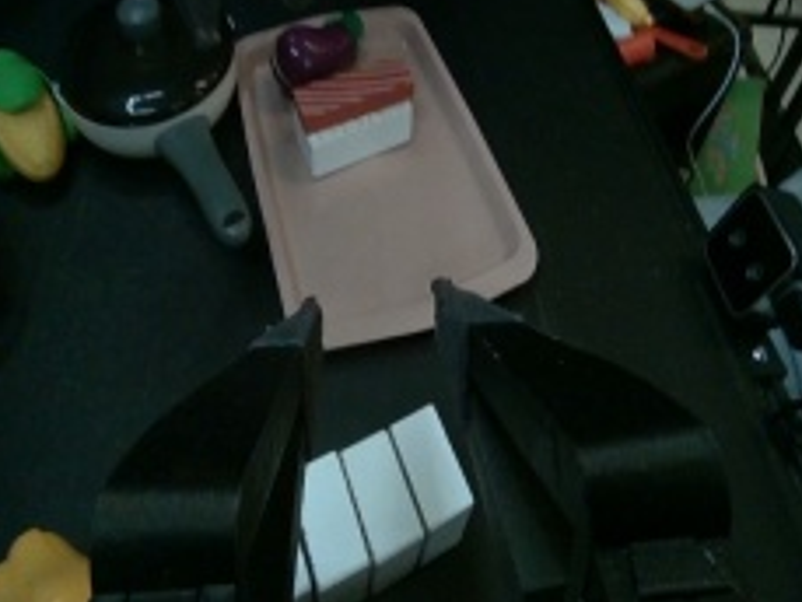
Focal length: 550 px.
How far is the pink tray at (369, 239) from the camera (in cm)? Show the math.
True size ≈ 14.3 cm
Edges: (259, 199), (485, 149)
Apparent size = √((485 - 259)² + (199 - 149)²) = 231 px
Distance = focal length × true size / apparent size = 550 × 14.3 / 231 = 34.0 cm
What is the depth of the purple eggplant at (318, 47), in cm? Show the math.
True size ≈ 6.5 cm
Edges: (275, 63), (361, 32)
Apparent size = √((361 - 275)² + (63 - 32)²) = 91 px
Distance = focal length × true size / apparent size = 550 × 6.5 / 91 = 39.3 cm
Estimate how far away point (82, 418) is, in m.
0.26
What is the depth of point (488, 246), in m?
0.32
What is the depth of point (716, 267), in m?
0.30
